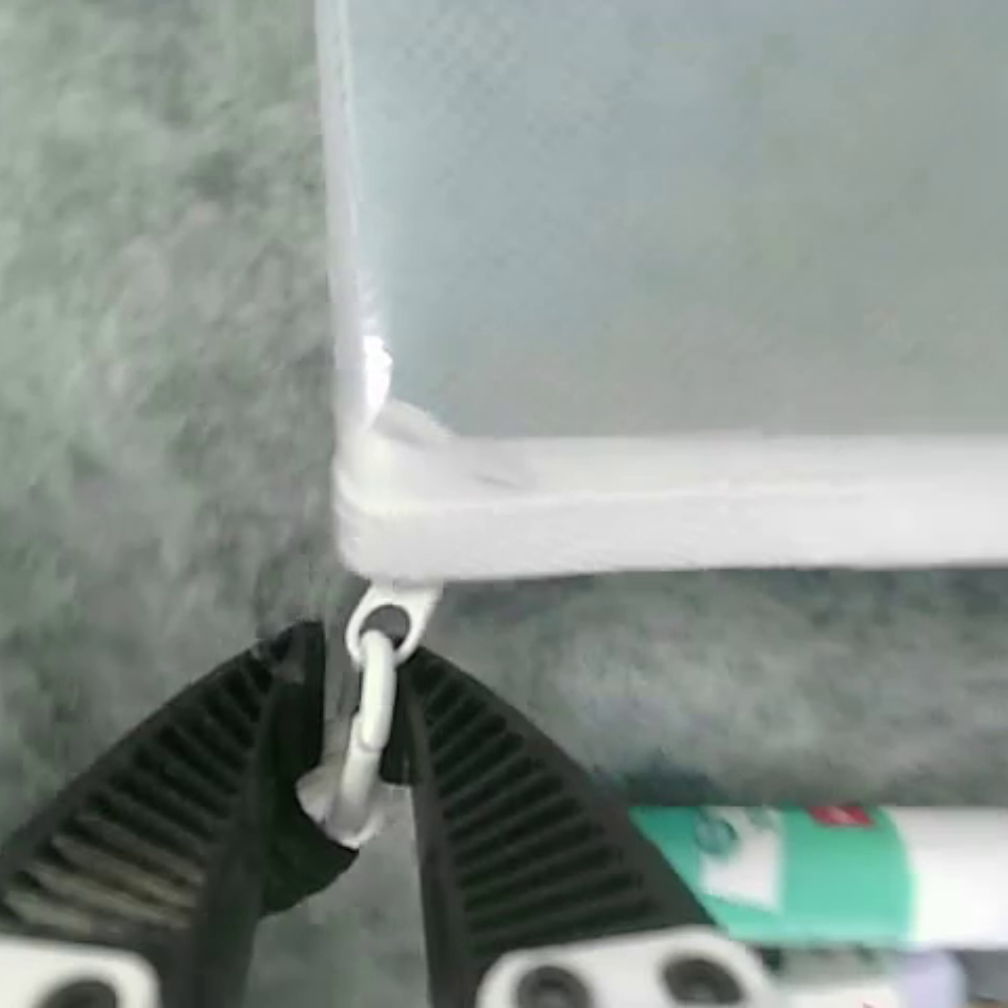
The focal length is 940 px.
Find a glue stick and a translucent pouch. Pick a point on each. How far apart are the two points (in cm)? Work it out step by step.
Glue stick: at (845, 878), depth ~ 14.0 cm
Translucent pouch: at (666, 234), depth ~ 12.5 cm
Offset across the image ~ 9.6 cm
Depth offset = 14.0 - 12.5 = 1.5 cm
Total distance = sqrt(offset across the image**2 + depth offset**2) = sqrt(9.6**2 + 1.5**2) = 9.7 cm
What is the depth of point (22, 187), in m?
0.13
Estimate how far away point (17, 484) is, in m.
0.15
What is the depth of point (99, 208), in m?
0.13
